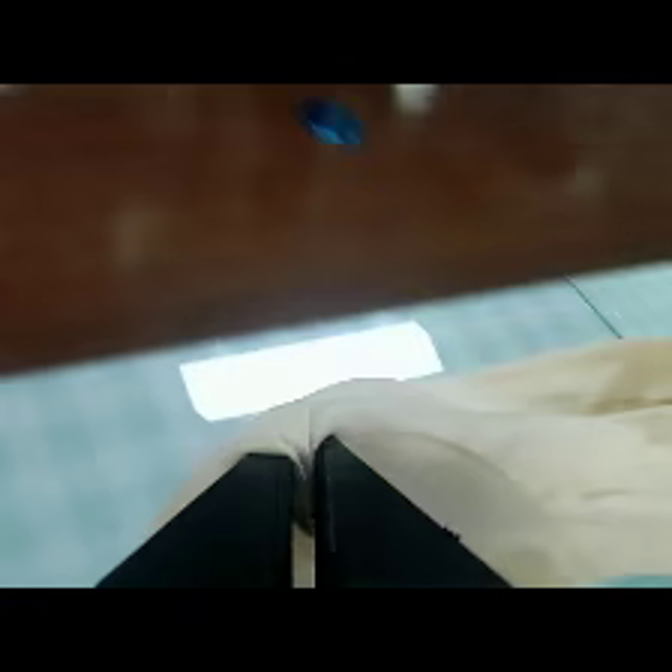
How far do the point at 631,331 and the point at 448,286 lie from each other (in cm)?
28.7

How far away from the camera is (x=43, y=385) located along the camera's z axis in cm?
71.4

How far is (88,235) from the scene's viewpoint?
2.840 ft

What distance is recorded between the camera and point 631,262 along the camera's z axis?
3.834 ft

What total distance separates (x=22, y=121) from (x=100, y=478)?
21.83 inches

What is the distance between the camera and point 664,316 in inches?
43.16

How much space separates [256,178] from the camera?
1031 mm

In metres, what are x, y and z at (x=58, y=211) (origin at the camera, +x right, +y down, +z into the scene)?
(-0.310, -0.166, 0.877)

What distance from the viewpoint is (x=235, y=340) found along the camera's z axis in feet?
2.697

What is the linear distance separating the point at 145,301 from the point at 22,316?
0.133m

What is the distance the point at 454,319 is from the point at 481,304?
6.1cm

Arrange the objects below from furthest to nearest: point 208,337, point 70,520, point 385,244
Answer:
point 385,244 → point 208,337 → point 70,520

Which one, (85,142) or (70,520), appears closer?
(70,520)

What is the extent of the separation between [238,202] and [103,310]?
0.277 m

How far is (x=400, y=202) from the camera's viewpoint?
109.5cm

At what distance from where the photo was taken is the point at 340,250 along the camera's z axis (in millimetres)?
980

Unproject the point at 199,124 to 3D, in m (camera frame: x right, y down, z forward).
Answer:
(-0.170, -0.335, 1.080)

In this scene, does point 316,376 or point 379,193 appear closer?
point 316,376

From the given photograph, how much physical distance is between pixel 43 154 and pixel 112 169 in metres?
0.088

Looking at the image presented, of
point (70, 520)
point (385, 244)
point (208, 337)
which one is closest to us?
point (70, 520)

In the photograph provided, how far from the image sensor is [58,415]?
0.699 meters

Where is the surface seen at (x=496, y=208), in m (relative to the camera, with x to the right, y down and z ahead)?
(0.296, -0.225, 1.163)
